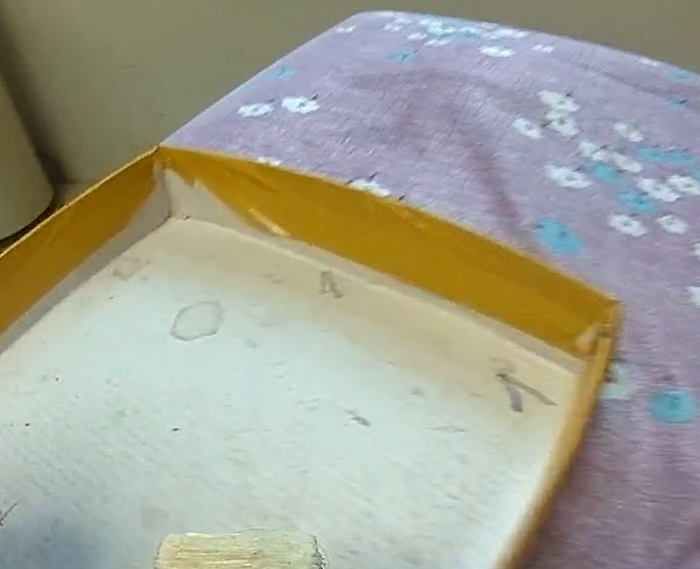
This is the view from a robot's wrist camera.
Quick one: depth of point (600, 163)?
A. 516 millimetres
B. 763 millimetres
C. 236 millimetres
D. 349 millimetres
D.
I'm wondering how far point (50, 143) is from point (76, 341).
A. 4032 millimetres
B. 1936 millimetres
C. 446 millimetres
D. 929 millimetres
B.
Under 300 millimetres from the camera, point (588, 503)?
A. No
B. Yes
B.
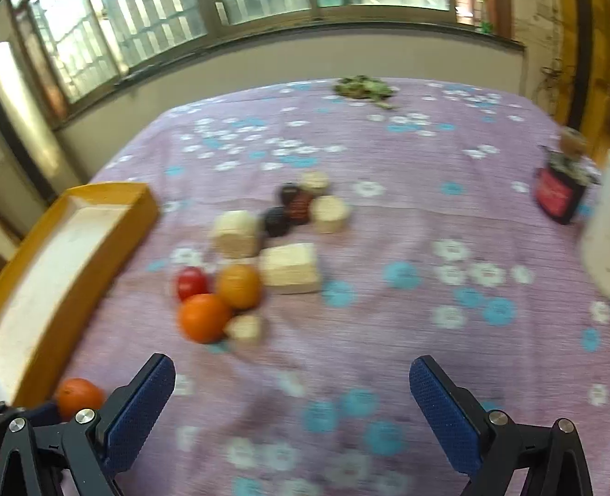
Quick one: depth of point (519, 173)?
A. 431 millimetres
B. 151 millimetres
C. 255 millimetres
C.
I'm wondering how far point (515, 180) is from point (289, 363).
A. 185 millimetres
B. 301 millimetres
B.
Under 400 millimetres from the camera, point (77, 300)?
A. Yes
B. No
A.
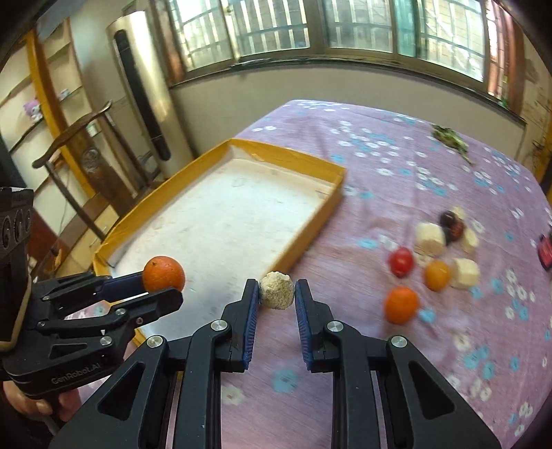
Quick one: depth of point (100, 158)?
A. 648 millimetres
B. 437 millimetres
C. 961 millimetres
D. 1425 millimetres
A.
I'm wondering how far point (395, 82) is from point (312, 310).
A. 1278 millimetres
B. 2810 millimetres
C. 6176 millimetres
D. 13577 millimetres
A.
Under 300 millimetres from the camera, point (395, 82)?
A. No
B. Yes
A.
